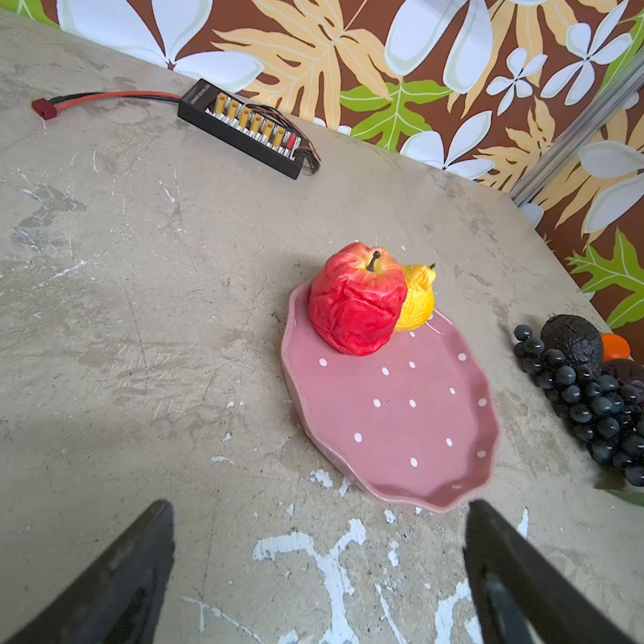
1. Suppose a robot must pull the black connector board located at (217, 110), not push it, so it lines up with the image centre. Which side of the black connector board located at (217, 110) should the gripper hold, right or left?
right
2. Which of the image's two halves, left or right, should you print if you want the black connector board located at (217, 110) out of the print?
right
